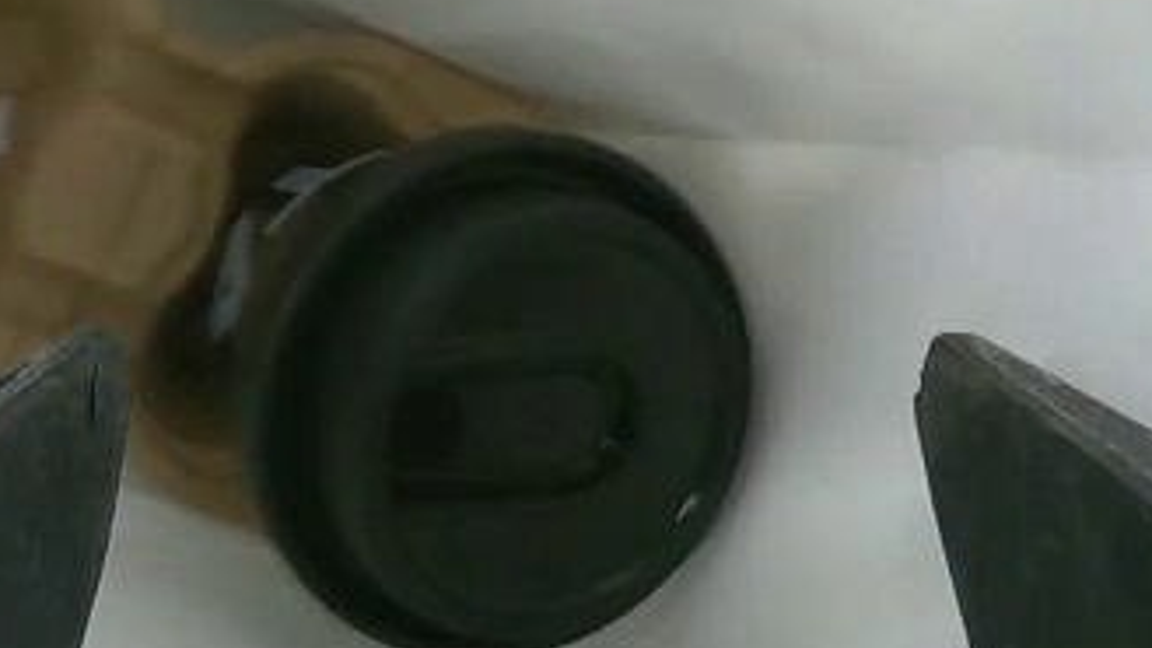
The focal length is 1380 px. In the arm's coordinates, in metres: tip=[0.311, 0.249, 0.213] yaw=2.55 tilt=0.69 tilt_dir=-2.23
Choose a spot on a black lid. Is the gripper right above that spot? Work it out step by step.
Black lid: pixel (495, 334)
Where the gripper would land: (498, 222)
Gap right in the picture ~ -0.002 m
Gap up in the picture ~ -0.019 m
Picture right, in the arm's axes = (cos(yaw), sin(yaw)) = (cos(2.55), sin(2.55)) = (-0.830, 0.558)
Picture up, in the arm's axes = (-sin(yaw), cos(yaw)) = (-0.558, -0.830)
Move = gap right * picture right + gap up * picture up = -0.002 * (-0.830, 0.558) + (-0.019) * (-0.558, -0.830) = (0.012, 0.015) m
Goal = tip + move = (0.311, 0.249) + (0.012, 0.015) = (0.323, 0.264) m
Distance to move = sqrt(0.012**2 + 0.015**2) = 0.019 m
Lined up (within 0.02 m)? 0.019 < 0.02, so yes
